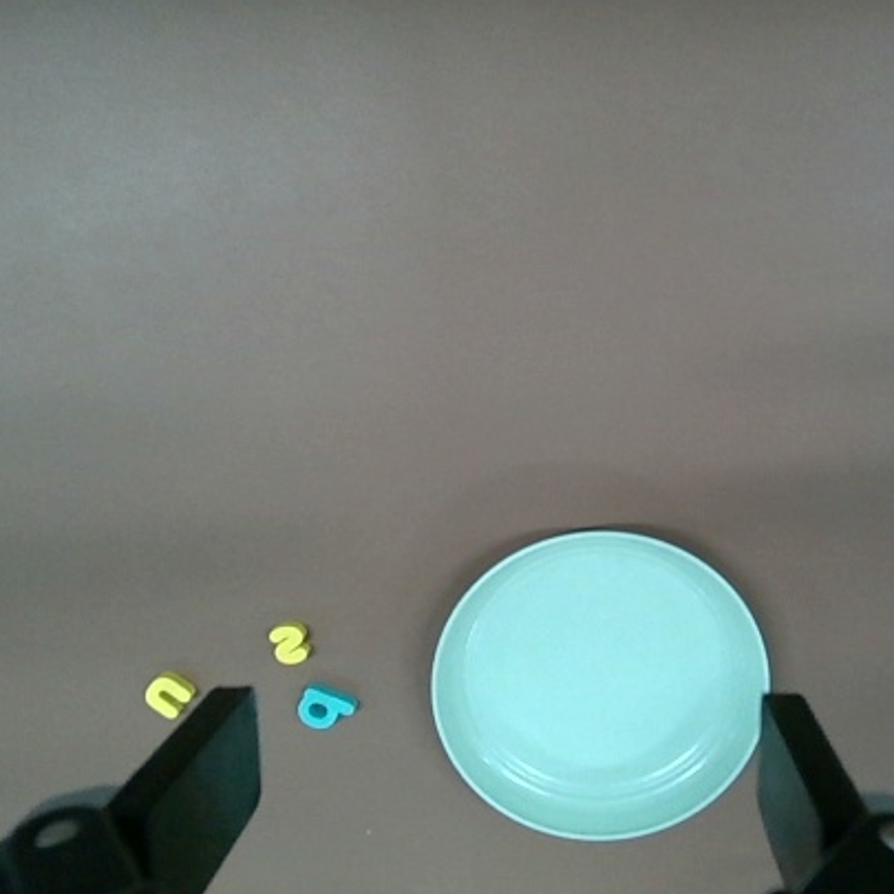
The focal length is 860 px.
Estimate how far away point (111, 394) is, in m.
0.49
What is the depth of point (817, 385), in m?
0.49
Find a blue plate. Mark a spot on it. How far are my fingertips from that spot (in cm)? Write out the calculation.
Where the fingertips would meet: at (516, 712), depth ≈ 16.4 cm
Blue plate: at (599, 683), depth ≈ 51.9 cm
Forward = object depth − fingertip depth = 51.9 − 16.4 = 35.5 cm
Right of the fingertips ≈ 2.7 cm
Down from the fingertips ≈ 11.2 cm
Total distance = √(forward² + right² + down²) = √(35.5² + 2.7² + 11.2²) = 37.3 cm
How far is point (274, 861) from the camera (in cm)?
55.0
